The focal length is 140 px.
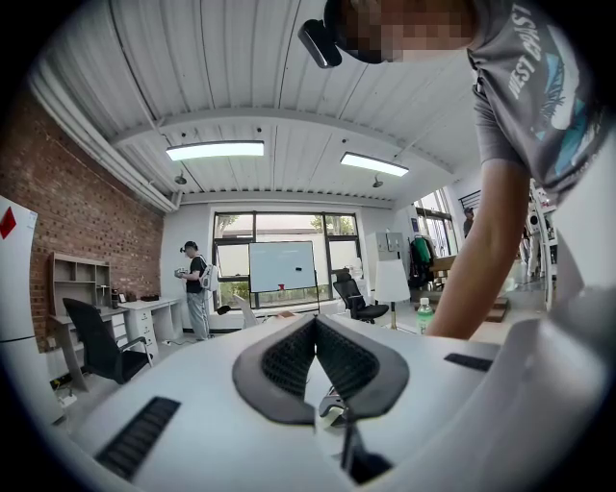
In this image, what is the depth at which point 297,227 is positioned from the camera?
3.524m

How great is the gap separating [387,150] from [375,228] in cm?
222.7

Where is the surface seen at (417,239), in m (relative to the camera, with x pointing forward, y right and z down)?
(3.659, 3.081, -0.195)

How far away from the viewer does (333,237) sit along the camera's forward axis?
3.685 metres

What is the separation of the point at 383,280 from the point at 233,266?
128.62 inches

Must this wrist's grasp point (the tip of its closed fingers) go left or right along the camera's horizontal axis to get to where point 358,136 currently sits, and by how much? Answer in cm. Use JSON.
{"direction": "right", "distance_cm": 59.2}

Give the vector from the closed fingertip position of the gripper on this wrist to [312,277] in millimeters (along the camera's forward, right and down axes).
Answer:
(2626, 23, 537)

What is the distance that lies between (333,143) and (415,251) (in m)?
3.243

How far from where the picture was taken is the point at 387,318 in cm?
267.9

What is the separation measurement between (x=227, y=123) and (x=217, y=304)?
10.876 feet

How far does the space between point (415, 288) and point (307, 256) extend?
2979 millimetres

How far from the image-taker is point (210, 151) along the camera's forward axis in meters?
1.303

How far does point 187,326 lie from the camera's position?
2180mm

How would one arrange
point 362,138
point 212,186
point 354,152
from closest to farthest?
point 362,138 < point 354,152 < point 212,186

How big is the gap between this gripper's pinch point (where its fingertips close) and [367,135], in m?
2.131

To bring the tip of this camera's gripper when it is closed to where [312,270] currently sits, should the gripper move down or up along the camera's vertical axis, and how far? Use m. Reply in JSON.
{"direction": "down", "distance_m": 0.410}

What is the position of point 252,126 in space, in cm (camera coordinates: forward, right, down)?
(143.6, -72.4, -150.5)

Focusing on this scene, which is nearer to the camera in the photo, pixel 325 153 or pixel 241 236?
pixel 325 153

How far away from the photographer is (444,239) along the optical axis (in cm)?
517.3

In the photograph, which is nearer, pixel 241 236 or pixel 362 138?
pixel 362 138

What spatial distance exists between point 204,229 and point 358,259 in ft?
11.216

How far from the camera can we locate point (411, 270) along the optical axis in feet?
10.703

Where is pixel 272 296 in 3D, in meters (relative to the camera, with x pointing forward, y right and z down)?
(3.047, -0.832, 1.104)

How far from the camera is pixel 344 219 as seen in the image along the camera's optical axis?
3.867 meters

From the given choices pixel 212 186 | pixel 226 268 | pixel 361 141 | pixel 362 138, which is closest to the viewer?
pixel 362 138

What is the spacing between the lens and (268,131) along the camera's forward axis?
1554 mm

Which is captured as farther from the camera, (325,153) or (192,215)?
(192,215)
